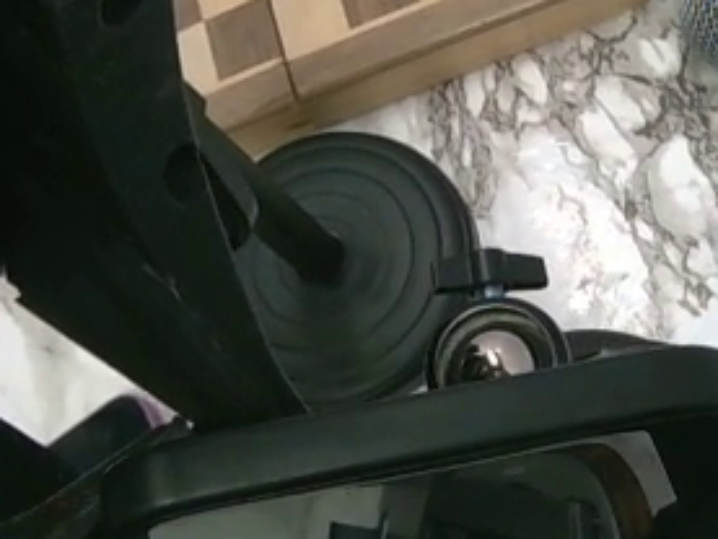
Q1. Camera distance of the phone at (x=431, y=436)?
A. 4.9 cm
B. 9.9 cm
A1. B. 9.9 cm

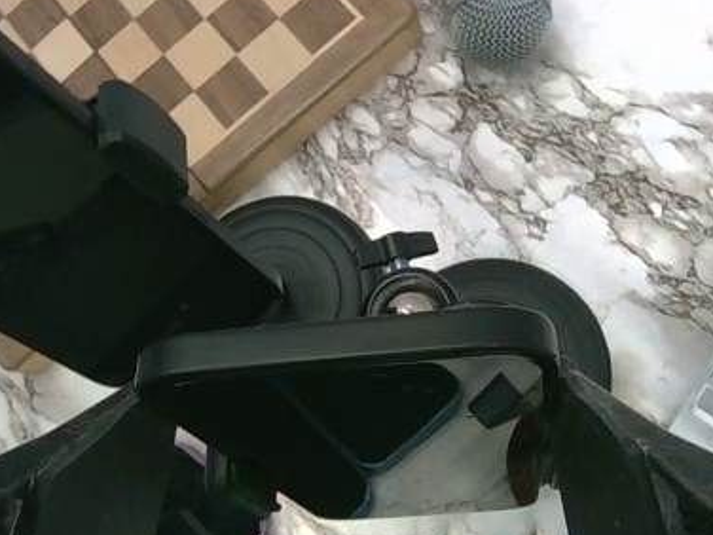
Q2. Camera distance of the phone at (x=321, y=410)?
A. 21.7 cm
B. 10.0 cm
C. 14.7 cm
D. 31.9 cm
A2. C. 14.7 cm

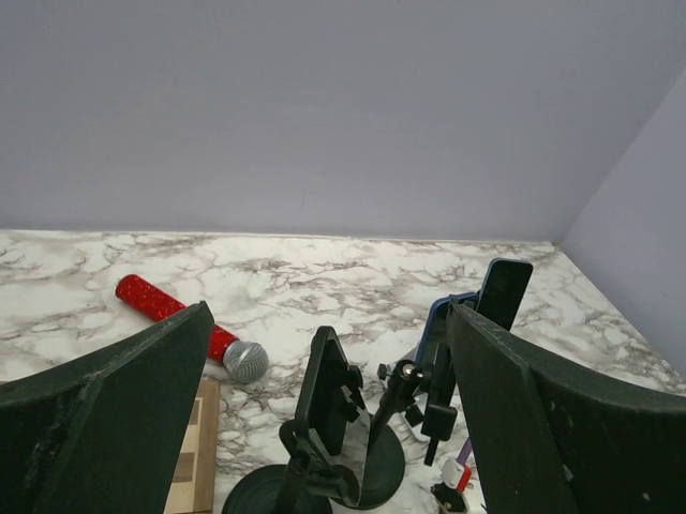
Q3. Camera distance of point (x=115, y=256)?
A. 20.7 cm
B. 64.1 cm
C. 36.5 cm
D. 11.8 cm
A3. B. 64.1 cm

